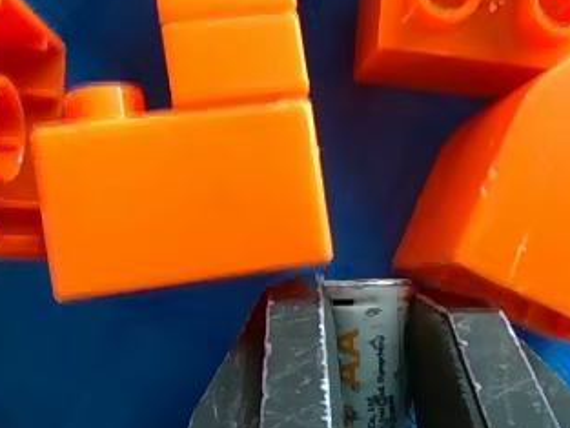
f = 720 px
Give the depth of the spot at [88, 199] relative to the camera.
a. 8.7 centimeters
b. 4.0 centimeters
a. 8.7 centimeters
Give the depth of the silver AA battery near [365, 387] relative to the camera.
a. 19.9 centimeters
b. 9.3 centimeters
b. 9.3 centimeters
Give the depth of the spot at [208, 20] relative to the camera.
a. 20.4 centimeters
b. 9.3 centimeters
b. 9.3 centimeters
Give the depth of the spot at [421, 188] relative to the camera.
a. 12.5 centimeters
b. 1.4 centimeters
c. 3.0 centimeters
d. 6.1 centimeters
a. 12.5 centimeters
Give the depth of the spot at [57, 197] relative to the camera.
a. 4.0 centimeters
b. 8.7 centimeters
b. 8.7 centimeters
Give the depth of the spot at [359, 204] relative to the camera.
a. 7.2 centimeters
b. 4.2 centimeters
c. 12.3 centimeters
c. 12.3 centimeters
